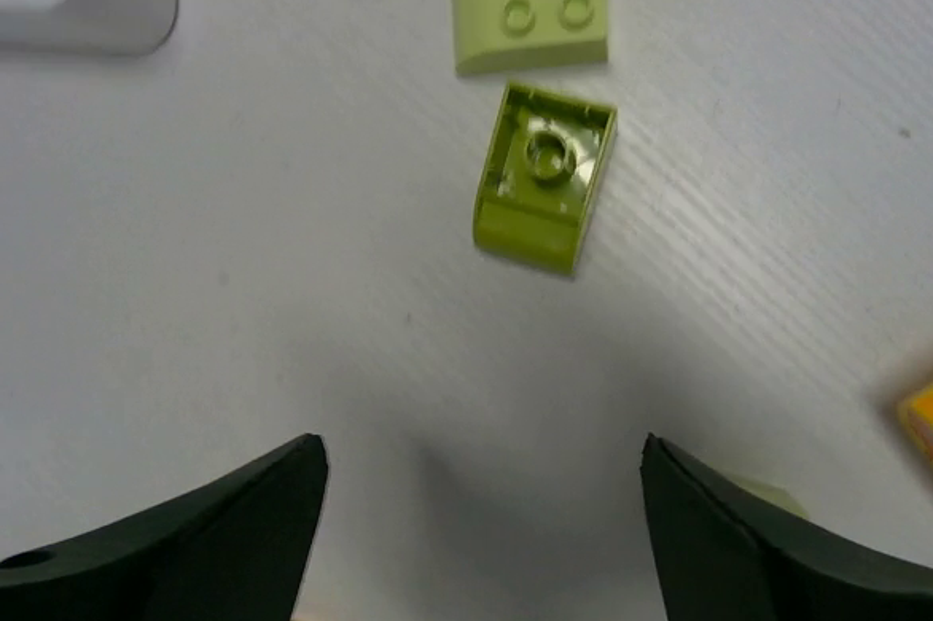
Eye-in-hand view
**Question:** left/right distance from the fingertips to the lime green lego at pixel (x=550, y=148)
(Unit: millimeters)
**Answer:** 17 millimeters to the right

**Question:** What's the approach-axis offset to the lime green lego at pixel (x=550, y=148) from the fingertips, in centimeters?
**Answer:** 8.2 centimeters

